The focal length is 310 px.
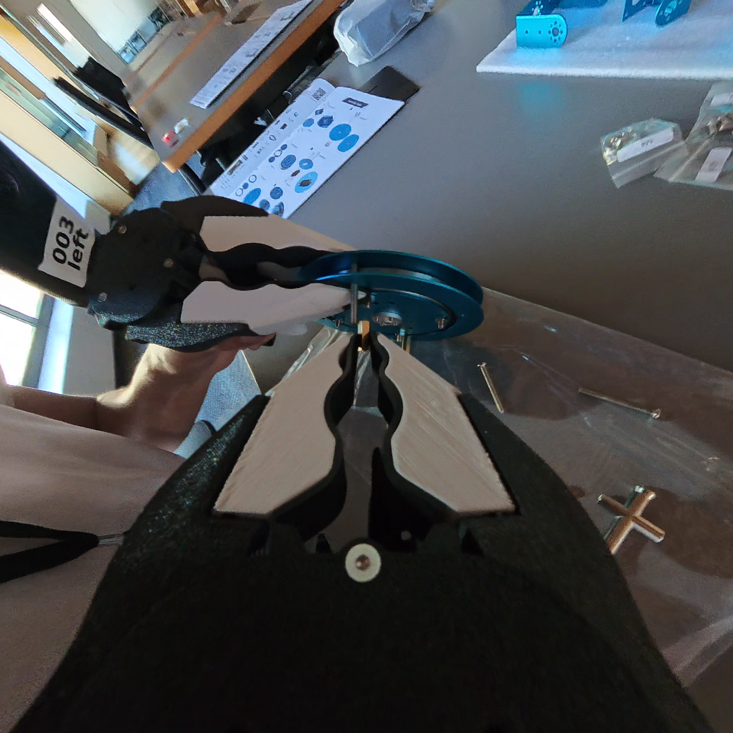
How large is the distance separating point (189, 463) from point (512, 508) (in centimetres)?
7.4

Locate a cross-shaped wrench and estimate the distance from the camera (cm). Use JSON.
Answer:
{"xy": [630, 519], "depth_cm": 15.1}

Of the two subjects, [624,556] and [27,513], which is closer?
[624,556]

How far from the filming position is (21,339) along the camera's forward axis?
81.05 inches

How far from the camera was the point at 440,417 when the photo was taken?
3.41 inches

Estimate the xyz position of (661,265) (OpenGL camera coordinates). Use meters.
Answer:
(0.187, 0.064, -0.195)

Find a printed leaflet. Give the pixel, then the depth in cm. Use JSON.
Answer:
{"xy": [305, 146], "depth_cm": 49.5}

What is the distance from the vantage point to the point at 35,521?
19.6 cm

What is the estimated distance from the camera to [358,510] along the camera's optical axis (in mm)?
219

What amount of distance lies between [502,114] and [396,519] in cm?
40.3

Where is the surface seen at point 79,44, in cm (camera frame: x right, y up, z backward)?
(-421.3, 473.4, -451.6)

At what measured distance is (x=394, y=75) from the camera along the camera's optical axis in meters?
0.464

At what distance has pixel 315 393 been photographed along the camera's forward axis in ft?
0.313

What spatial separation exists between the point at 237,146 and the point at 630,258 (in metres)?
1.485

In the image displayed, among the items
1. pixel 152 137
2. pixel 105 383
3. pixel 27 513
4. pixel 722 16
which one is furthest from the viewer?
pixel 105 383

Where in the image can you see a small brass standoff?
(363, 332)

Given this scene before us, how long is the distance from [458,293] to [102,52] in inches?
302.24

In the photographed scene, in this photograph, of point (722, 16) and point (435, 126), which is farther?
point (435, 126)

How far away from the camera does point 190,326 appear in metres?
0.165

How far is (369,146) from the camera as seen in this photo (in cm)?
41.7
